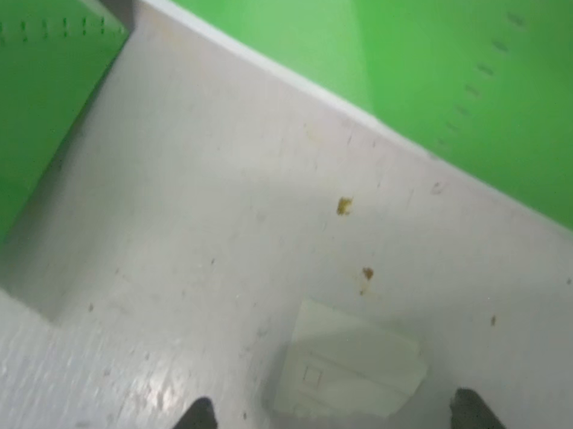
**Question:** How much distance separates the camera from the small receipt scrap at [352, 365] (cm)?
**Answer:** Somewhere near 10.4 centimeters.

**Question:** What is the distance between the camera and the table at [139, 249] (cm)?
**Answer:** It's roughly 12.1 centimeters from the lens.

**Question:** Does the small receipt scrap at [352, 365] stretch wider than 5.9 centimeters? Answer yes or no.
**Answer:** no

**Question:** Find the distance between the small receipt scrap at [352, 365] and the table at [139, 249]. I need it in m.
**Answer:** 0.068 meters or so.

